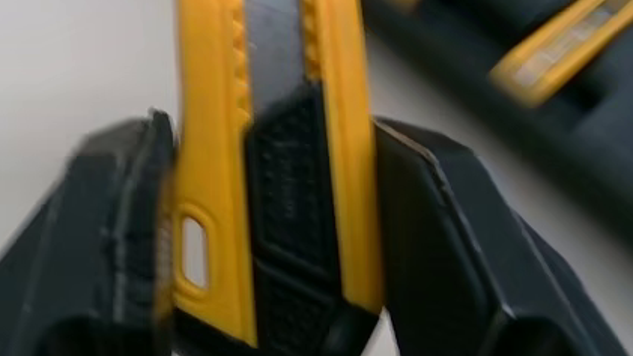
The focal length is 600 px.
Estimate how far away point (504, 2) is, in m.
0.191
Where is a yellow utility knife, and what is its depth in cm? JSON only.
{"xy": [274, 221], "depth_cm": 8.5}
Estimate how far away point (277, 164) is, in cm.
8.6
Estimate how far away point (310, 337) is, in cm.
8.3
